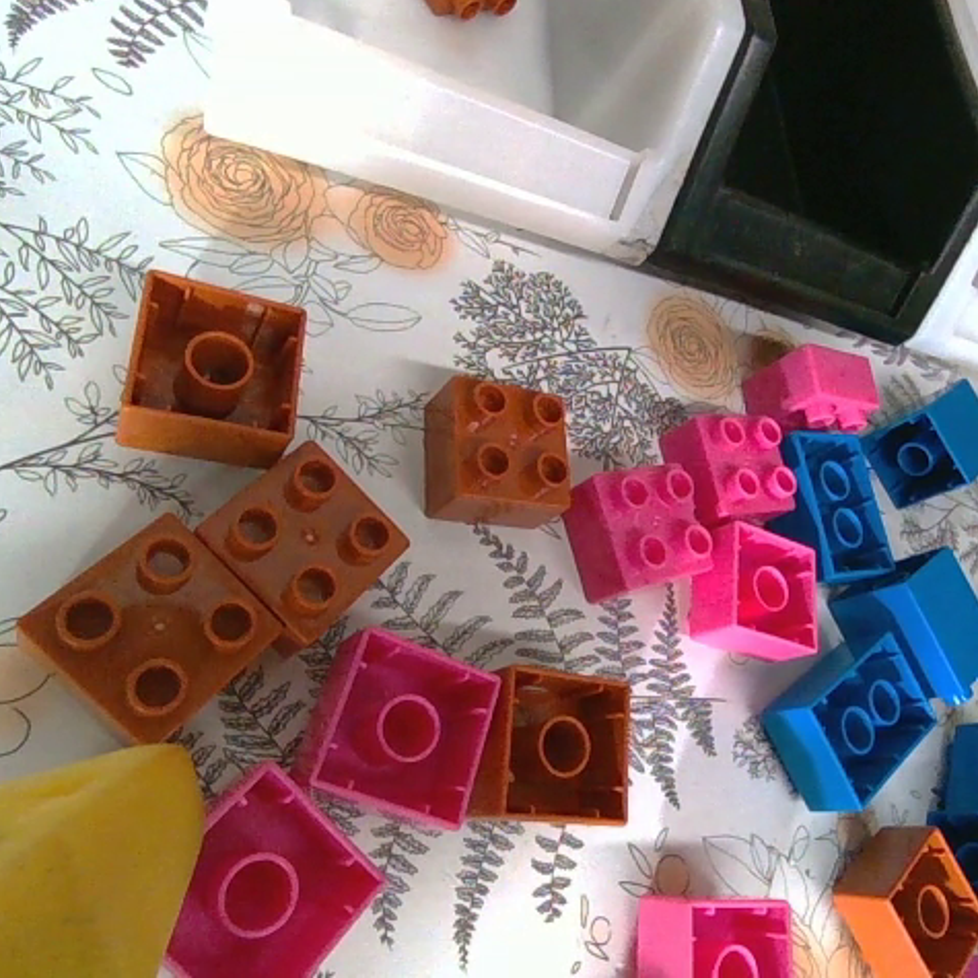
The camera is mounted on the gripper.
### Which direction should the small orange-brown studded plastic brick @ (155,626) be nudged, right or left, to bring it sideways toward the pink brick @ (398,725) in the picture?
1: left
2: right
2

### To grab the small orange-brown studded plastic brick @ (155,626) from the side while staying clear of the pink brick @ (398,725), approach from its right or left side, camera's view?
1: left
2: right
1

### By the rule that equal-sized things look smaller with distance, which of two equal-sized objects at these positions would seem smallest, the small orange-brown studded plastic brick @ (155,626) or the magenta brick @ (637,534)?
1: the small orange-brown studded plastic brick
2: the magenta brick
2

